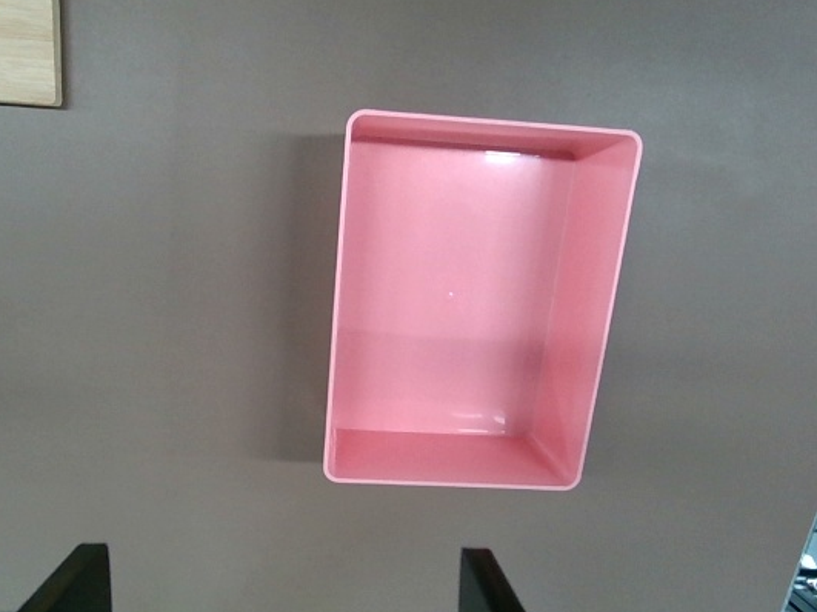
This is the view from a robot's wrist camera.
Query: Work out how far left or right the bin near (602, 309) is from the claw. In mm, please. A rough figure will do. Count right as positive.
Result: +254
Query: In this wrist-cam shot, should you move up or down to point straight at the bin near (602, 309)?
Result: up
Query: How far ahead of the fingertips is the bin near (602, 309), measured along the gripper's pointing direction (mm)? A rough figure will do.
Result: 363
